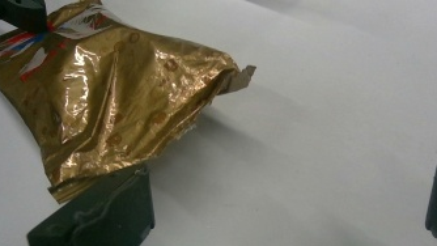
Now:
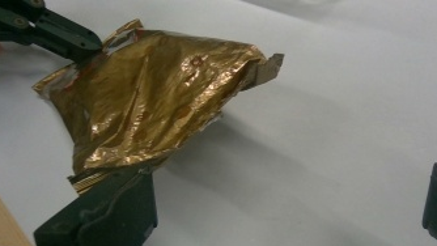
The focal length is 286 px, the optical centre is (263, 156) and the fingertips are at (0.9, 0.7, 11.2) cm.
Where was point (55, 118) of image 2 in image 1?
[5, 108]
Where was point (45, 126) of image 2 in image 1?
out of view
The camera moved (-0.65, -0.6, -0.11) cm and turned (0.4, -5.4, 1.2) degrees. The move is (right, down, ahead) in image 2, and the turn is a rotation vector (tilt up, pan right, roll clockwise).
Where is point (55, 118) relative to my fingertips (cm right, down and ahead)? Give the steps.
Same point in image 1: (5, 108)
Lens distortion: small
Corrected for the turn = (5, 108) rotated by (-0.4, 5.4, -1.2) degrees = (50, 118)
Shift in x = 50 − 55 = -5 px, too small to triangulate
Estimated depth ≈ 19.8 cm
Right of the camera ≈ -14.6 cm
Down from the camera ≈ -2.7 cm
Offset = (right, down, depth) − fingertips = (-14.6, -2.7, 19.8) − (0.9, 0.7, 11.2) = (-15.5, -3.4, 8.6) cm
Is that point where the fingertips would close? no
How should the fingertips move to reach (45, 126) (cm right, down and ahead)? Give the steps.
Same point in image 1: out of view, so can't triangulate
Estimated depth ≈ 19.5 cm
Right of the camera ≈ -15.1 cm
Down from the camera ≈ -2.1 cm
Offset = (right, down, depth) − fingertips = (-15.1, -2.1, 19.5) − (0.9, 0.7, 11.2) = (-16.0, -2.8, 8.3) cm
Is that point where the fingertips would close? no
